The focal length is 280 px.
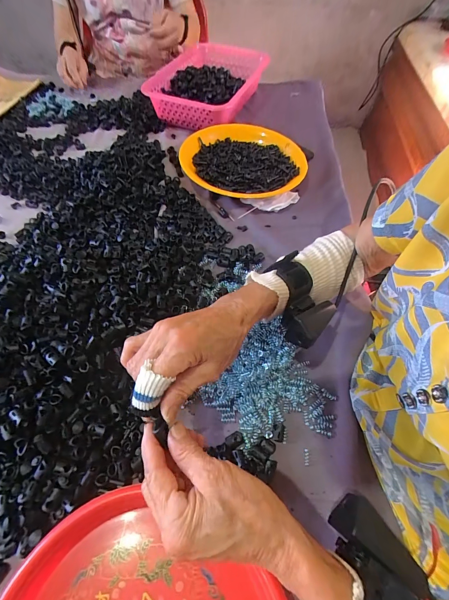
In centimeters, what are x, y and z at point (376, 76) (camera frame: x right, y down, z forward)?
(75.7, -111.0, 138.2)

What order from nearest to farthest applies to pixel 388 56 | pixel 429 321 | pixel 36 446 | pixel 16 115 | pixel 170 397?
pixel 170 397, pixel 429 321, pixel 36 446, pixel 16 115, pixel 388 56

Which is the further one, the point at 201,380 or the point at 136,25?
the point at 136,25

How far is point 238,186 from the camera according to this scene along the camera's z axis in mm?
522

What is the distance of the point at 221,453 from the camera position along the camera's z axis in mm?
307

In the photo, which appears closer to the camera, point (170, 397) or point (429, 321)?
point (170, 397)

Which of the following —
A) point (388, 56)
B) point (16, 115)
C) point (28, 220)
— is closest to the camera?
point (28, 220)

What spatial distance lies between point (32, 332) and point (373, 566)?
406 mm

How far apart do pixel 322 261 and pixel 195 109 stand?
0.491 meters

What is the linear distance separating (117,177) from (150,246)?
16.1 cm

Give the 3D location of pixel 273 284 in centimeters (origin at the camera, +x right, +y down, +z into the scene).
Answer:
(5.0, -1.6, 28.7)

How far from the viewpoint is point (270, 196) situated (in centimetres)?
50.0

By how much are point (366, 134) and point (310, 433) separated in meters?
1.548

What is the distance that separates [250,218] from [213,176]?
0.372ft

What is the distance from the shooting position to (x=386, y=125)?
1.210 meters

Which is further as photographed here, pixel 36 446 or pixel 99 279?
pixel 99 279

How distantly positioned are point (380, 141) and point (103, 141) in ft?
3.957

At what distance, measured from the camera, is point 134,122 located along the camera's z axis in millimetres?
655

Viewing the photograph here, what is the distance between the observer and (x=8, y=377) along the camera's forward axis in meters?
0.317

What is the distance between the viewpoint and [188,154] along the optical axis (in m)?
0.557

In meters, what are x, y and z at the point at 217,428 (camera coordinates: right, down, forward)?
(-0.008, 0.153, 0.331)

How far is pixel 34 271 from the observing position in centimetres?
39.7

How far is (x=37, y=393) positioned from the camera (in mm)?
305
